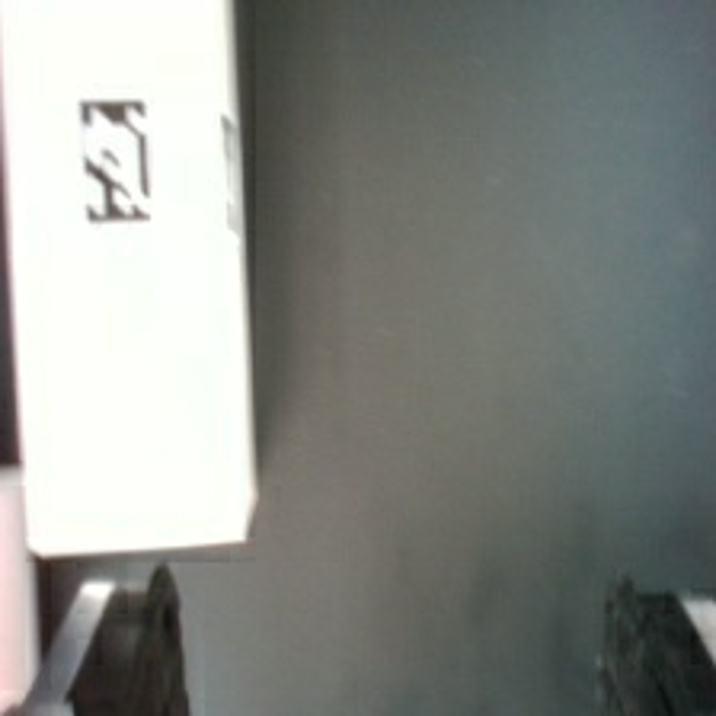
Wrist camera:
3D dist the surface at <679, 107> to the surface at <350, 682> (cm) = 16.9
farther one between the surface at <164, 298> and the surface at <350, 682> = surface at <350, 682>
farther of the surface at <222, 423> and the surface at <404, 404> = surface at <404, 404>
